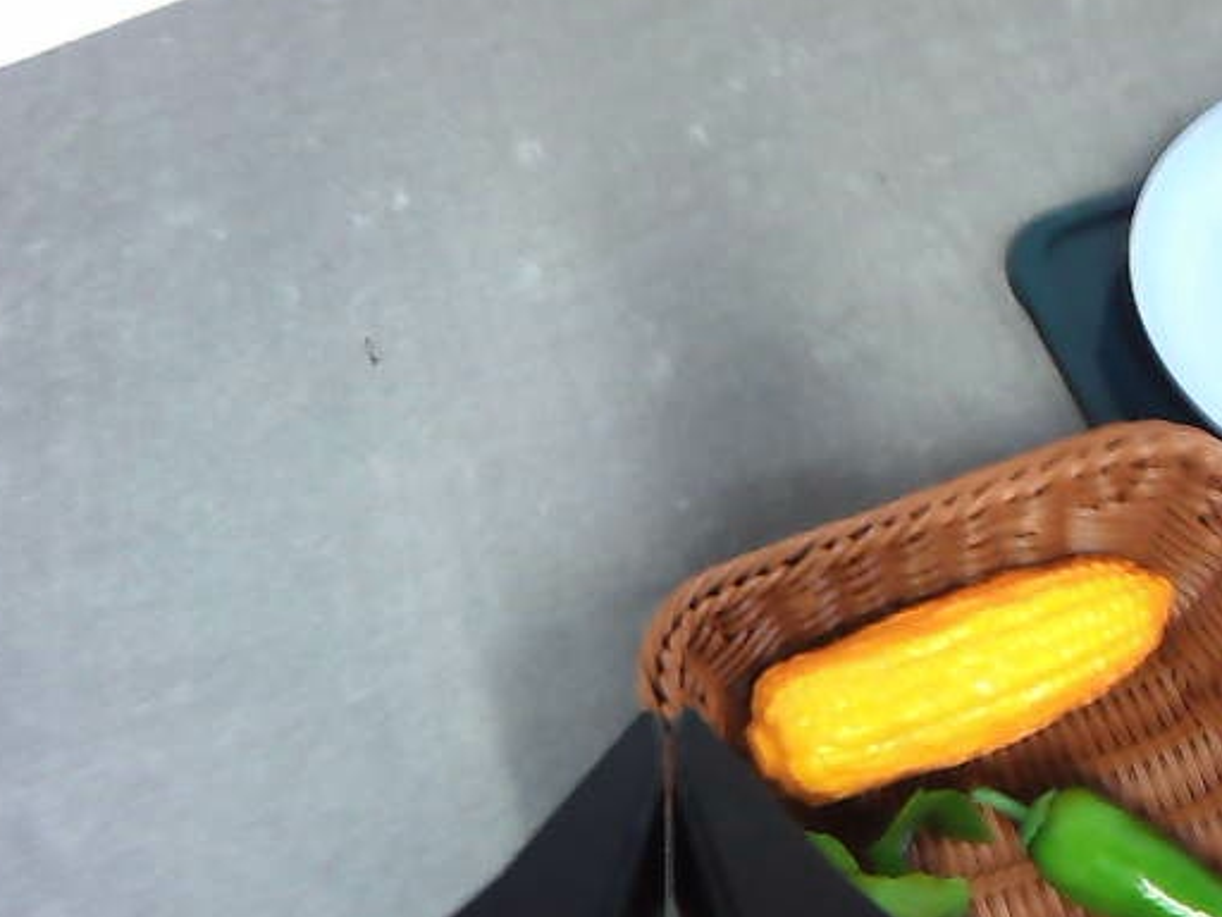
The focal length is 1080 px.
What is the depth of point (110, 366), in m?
0.511
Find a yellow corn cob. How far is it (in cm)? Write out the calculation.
Position in the image: (963, 674)
Edges: (753, 753), (1170, 596)
Size in pixels = sqrt((1170 - 753)**2 + (753 - 596)**2) = 446 px
True size ~ 13.8 cm
Depth = focal length * true size / size in pixels = 1080 * 13.8 / 446 = 33.4 cm
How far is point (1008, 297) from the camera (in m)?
0.447
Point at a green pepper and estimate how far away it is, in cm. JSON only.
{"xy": [1099, 853], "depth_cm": 30.5}
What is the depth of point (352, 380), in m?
0.484
